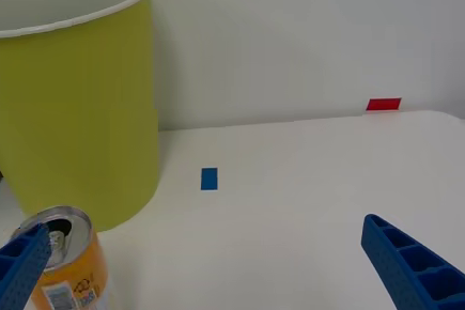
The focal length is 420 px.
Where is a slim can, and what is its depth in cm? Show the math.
Position in the image: (75, 297)
Edge pixels: (35, 307), (110, 282)
Size in the image = √((110 − 35)² + (307 − 282)²) = 79 px
Real size ≈ 4.7 cm
Distance from the camera = focal length × real size / size in the image = 420 × 4.7 / 79 = 25.0 cm
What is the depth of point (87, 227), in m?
0.260
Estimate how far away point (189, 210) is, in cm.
44.7
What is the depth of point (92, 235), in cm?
25.6
